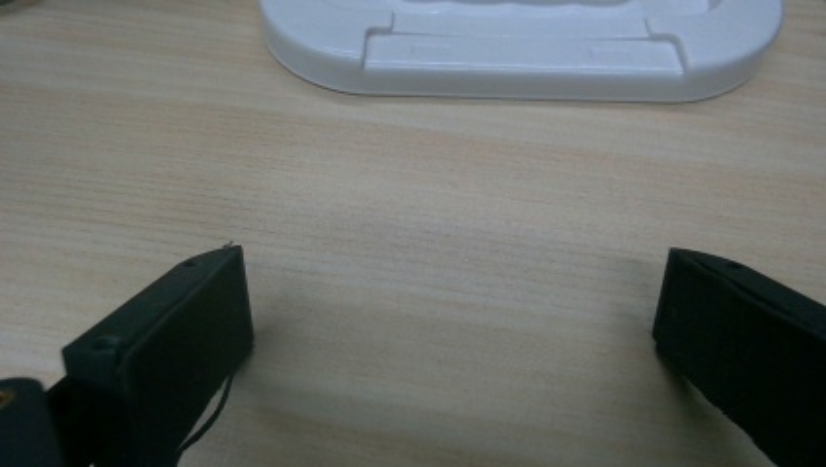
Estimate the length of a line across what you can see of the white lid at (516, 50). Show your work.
Physical span ≈ 14.7 cm
Edges: (273, 50), (762, 50)
Span in pixels = 762 - 273 = 489 px
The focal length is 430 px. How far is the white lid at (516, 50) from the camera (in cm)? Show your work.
Distance = focal length * physical span / span in pixels = 430 * 14.7 / 489 = 12.9 cm
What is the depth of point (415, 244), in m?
0.11
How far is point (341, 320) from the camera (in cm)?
9.9
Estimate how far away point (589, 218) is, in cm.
11.2
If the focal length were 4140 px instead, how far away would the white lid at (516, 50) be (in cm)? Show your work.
Distance = focal length * physical span / span in pixels = 4140 * 14.7 / 489 = 124.5 cm
